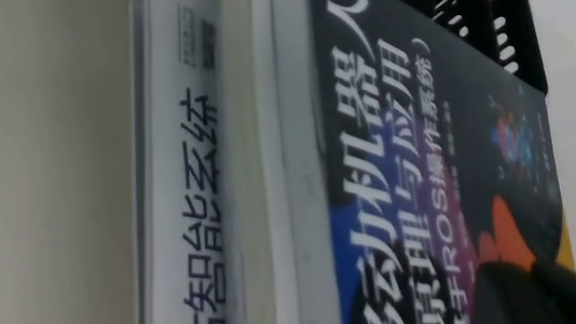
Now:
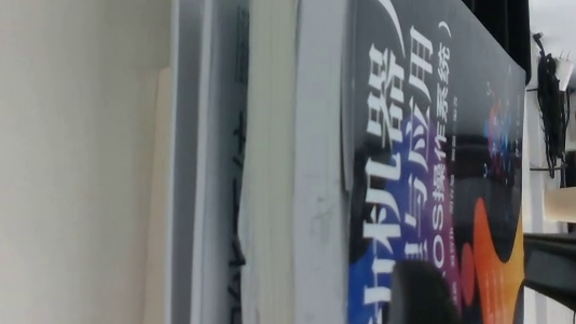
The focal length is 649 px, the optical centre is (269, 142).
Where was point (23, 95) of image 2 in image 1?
[20, 104]
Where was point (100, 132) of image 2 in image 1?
[95, 140]
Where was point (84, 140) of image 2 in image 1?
[78, 146]
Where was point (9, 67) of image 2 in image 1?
[8, 81]
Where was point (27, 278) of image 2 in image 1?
[21, 258]
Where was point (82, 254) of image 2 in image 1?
[76, 244]
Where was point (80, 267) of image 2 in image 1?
[74, 255]
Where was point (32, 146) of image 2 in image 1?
[28, 146]
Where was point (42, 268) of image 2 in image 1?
[36, 251]
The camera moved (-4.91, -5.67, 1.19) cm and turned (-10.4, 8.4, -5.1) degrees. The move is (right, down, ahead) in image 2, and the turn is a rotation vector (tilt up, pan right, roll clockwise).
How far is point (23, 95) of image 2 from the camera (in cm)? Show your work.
In image 1: (20, 104)
Lens distortion: small
Corrected for the turn = (20, 104) rotated by (10.4, -8.4, 5.1) degrees = (-97, -53)
Shift in y = -53 - 95 = -148 px
Pixels from centre = -53 - 142 = -195 px
Depth = (focal length × move down - pixels from centre × move ahead) / shift = (649 × (-5.67) - (-195) × 1.19) / (-148) = (-3679.83 - (-232.05)) / (-148) = -3447.78 / (-148) = 23.3 cm
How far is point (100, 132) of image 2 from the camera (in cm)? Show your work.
In image 1: (95, 140)
Lens distortion: small
Corrected for the turn = (95, 140) rotated by (10.4, -8.4, 5.1) degrees = (-10, -4)
Shift in y = -4 - 132 = -136 px
Pixels from centre = -4 - 142 = -146 px
Depth = (focal length × move down - pixels from centre × move ahead) / shift = (649 × (-5.67) - (-146) × 1.19) / (-136) = (-3679.83 - (-173.74)) / (-136) = -3506.09 / (-136) = 25.8 cm
